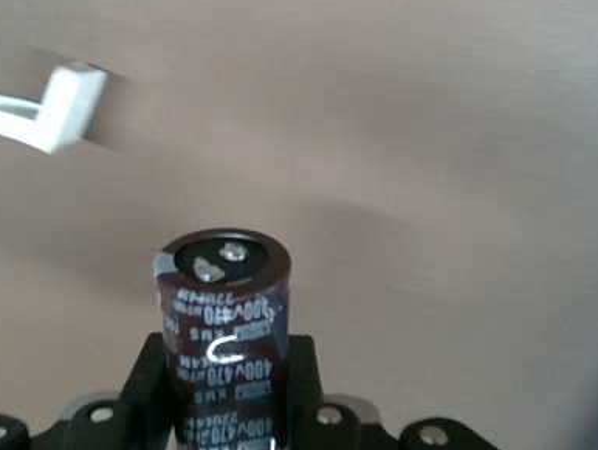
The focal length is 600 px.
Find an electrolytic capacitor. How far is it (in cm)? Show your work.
Pixel: (222, 280)
Edges: (169, 370), (285, 370)
Apparent span = 285 − 169 = 116 px
Physical span ≈ 2.5 cm
Depth = focal length × physical span ÷ apparent span = 600 × 2.5 ÷ 116 = 12.9 cm
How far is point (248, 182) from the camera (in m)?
0.206
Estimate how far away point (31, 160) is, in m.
0.206
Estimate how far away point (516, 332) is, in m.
0.220
